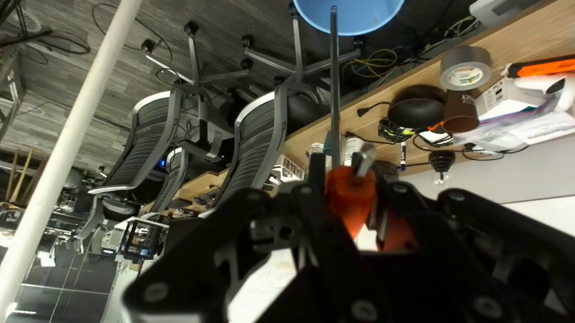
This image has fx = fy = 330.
1. Need the farther of pixel (295,150) and pixel (472,171) from the camera.
pixel (295,150)
2. What's the camera's distance to pixel (112,85)?
Looks like 2.63 m.
3. Distance of pixel (363,139) from the lens?
The camera is 1.27 m from pixel (363,139).
4. need distance pixel (472,171) to pixel (408,169)
0.25 m or so.
5. What depth does the camera see pixel (382,81) at?
Close to 1.80 m.
6. Depth estimate for pixel (408,169), please.
It's 1.42 m away.
